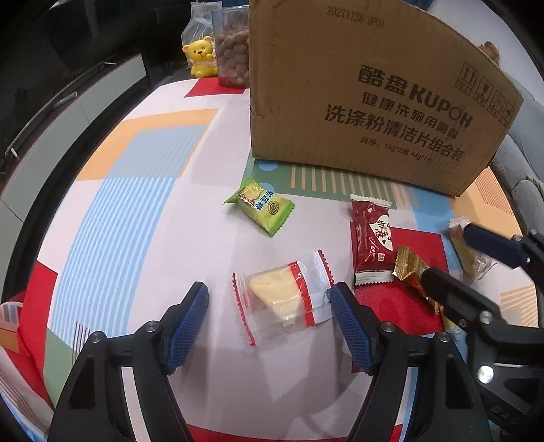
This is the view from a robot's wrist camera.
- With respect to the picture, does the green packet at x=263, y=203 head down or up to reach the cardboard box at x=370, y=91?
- Up
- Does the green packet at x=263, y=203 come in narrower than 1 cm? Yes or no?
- No
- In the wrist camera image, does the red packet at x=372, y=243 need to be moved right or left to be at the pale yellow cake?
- Left
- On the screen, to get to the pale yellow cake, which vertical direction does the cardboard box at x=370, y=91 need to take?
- Down
